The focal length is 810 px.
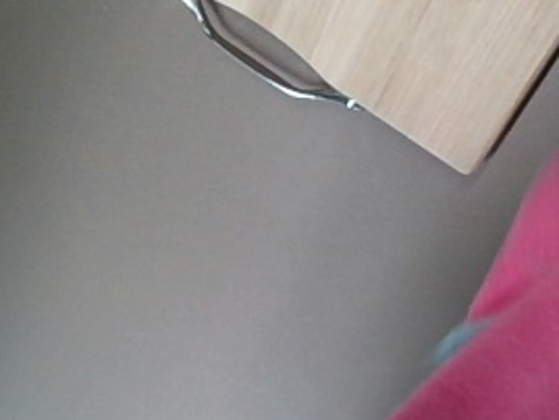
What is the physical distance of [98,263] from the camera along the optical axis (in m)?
0.529

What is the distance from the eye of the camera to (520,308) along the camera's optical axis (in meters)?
0.226

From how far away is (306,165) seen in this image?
1.371ft

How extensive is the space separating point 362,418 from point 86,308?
0.205m

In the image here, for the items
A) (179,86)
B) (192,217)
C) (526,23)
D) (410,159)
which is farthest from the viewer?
(192,217)

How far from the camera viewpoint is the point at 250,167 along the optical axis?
43.7 cm

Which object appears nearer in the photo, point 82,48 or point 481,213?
point 481,213

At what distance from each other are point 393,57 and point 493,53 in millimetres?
46

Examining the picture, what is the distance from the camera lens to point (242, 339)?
49.2 centimetres

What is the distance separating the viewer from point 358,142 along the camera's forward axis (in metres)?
0.397

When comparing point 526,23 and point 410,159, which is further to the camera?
point 410,159

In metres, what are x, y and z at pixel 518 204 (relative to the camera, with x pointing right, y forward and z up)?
(0.111, 0.367, 0.003)

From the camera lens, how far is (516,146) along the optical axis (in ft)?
1.168

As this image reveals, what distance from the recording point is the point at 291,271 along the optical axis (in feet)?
1.480

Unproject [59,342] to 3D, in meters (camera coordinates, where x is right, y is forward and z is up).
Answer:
(-0.155, 0.584, -0.094)

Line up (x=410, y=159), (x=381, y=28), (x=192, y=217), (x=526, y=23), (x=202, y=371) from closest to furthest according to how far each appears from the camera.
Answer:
(x=526, y=23), (x=381, y=28), (x=410, y=159), (x=192, y=217), (x=202, y=371)

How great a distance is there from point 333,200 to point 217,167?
0.233 feet

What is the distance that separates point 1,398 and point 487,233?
1.452ft

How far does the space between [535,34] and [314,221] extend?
155 mm

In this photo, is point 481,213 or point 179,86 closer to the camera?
point 481,213

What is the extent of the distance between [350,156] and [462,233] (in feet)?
0.221

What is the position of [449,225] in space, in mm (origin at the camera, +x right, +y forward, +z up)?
(84, 389, -8)

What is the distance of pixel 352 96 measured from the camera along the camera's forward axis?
0.382m
